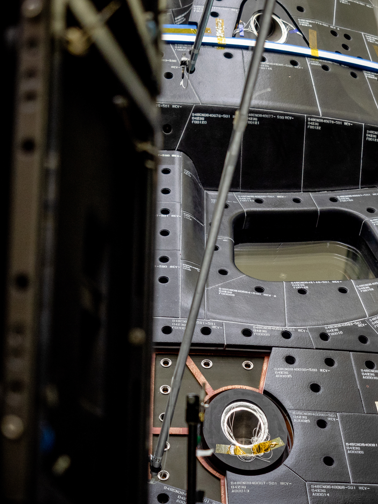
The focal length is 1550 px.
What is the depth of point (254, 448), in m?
3.67
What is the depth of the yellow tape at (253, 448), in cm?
368.0
